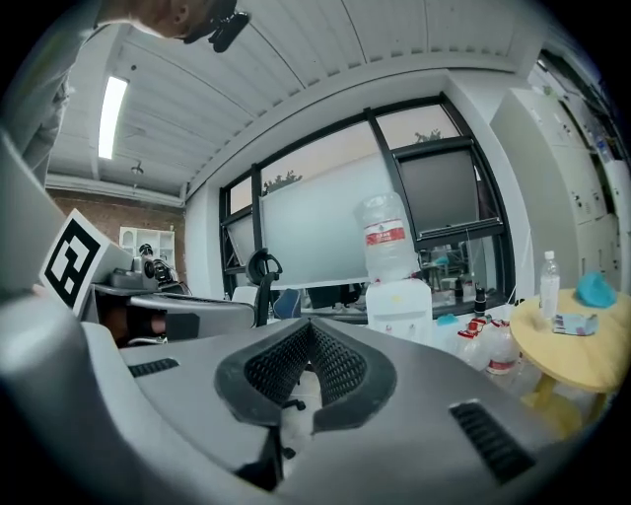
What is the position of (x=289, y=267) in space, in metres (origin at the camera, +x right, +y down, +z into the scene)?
(-0.299, 0.224, 1.747)

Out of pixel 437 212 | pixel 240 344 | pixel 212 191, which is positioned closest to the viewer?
pixel 240 344

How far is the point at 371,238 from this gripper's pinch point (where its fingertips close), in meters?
0.687

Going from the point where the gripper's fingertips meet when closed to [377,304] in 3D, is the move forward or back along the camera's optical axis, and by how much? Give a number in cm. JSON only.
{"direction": "forward", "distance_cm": 53.4}

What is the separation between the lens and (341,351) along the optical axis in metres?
0.067

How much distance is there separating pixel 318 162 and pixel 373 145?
629 mm

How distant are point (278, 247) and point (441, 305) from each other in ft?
6.166

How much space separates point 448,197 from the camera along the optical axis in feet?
3.404

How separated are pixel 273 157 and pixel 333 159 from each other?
920 millimetres

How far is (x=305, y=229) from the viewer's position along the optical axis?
1.644m

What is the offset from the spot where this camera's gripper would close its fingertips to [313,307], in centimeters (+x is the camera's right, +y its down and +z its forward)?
(-1.2, 70.2, 174.5)

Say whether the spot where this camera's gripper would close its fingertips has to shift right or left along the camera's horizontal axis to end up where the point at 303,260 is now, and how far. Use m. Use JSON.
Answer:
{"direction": "left", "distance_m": 0.121}

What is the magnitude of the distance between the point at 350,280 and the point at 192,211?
10.040 feet

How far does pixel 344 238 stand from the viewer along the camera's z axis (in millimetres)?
1444

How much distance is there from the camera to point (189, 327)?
8.9 cm

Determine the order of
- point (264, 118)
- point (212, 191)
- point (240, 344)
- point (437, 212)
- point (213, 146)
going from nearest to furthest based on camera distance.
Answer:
point (240, 344), point (437, 212), point (264, 118), point (213, 146), point (212, 191)

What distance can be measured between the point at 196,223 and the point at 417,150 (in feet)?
10.885

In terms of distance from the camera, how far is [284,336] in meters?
0.074

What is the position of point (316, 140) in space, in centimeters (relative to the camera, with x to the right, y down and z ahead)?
(3.0, -134.4, 161.1)

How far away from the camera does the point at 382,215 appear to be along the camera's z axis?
67.5cm

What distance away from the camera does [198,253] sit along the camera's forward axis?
7.199ft

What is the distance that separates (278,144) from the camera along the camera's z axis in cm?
169.6

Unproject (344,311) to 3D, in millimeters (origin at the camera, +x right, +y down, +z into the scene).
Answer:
(342, 710, 1607)

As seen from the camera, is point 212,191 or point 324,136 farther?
point 212,191

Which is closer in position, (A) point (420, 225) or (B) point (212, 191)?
(A) point (420, 225)

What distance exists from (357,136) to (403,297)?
1664mm
